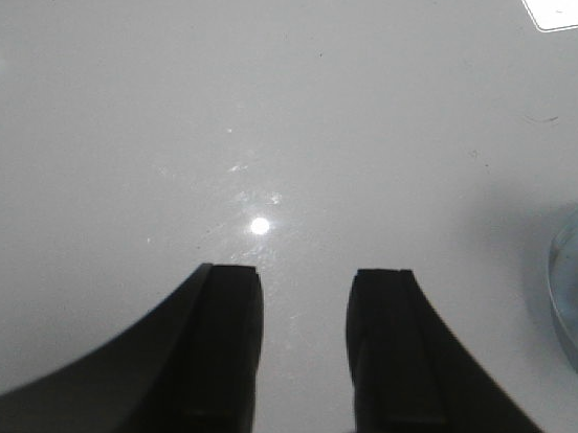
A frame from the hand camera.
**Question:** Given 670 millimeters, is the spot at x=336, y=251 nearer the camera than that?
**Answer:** yes

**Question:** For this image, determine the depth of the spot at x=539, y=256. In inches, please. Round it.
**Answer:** It's 18 inches away.

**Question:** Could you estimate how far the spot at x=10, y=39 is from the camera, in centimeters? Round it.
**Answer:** Roughly 65 centimeters from the viewpoint.

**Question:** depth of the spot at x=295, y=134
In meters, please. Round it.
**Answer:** Roughly 0.54 meters from the viewpoint.

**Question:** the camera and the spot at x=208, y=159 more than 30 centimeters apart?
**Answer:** yes

